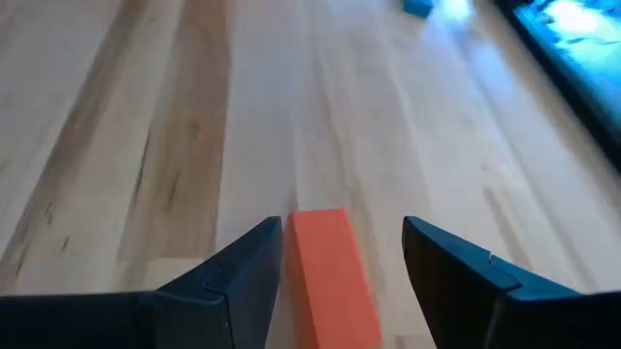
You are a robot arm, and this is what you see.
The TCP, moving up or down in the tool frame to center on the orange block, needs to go 36 mm down.
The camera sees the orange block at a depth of 116 mm.
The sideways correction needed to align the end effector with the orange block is 3 mm left.
